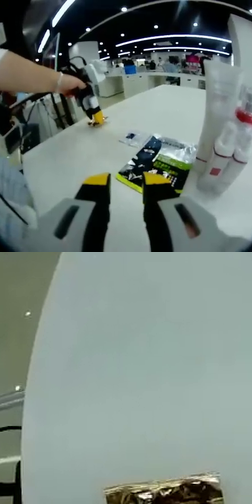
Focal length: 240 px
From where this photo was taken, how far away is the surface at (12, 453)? Its depth is about 96.4 centimetres.
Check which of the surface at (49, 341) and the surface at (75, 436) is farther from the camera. the surface at (49, 341)
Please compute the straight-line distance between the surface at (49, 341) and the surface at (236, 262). Around 17.9 centimetres, point to point.
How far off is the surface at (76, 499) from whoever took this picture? Approximately 12.7 centimetres.
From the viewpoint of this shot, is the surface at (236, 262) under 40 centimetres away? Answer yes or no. Yes.
